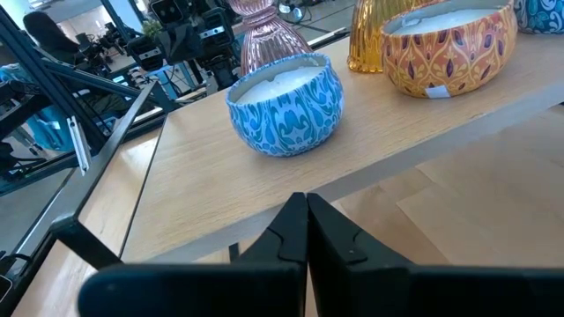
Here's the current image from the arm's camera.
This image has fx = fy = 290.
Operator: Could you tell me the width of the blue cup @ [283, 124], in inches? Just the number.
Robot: 2.2
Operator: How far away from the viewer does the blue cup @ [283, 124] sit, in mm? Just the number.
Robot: 131
